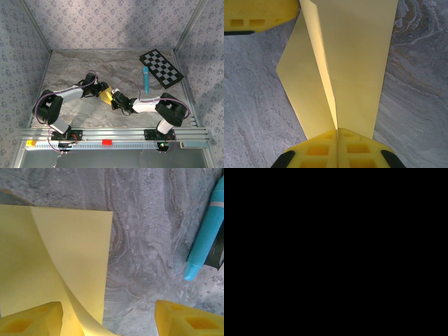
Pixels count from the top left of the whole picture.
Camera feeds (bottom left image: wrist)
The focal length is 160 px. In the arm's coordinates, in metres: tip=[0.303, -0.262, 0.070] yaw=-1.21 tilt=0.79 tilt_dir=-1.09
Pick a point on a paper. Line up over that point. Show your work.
Paper: at (48, 262)
Where the gripper would land: (62, 277)
Offset right in the image ≈ -0.009 m
Offset up in the image ≈ 0.016 m
Image right, in the arm's axes = (cos(yaw), sin(yaw)) = (cos(-1.21), sin(-1.21)) = (0.353, -0.936)
Image up, in the arm's axes = (-sin(yaw), cos(yaw)) = (0.936, 0.353)
Move = offset right × image right + offset up × image up = -0.009 × (0.353, -0.936) + 0.016 × (0.936, 0.353) = (0.012, 0.014) m
Goal = tip + move = (0.303, -0.262) + (0.012, 0.014) = (0.315, -0.248) m
Distance to move = √(0.012² + 0.014²) = 0.018 m
Lined up before moving (within 0.02 m)? 0.018 < 0.02, so yes
